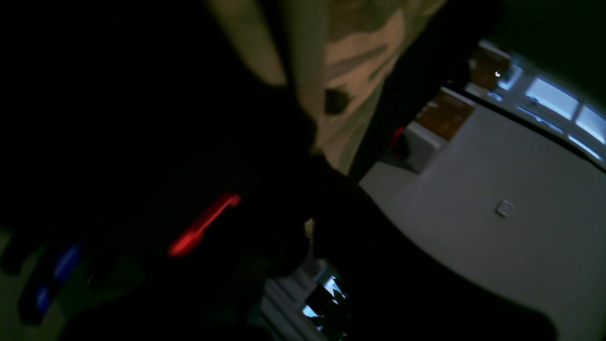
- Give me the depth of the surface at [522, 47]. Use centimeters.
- I'd estimate 65.7 cm.
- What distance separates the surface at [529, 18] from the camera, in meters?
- Depth: 0.600 m.
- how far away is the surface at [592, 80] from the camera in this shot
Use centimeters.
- That's 62.0 cm.
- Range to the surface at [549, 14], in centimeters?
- Close to 57.1 cm.
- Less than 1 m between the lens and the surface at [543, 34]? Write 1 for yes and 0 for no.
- 1
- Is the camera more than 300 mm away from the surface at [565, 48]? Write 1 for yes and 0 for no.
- 1
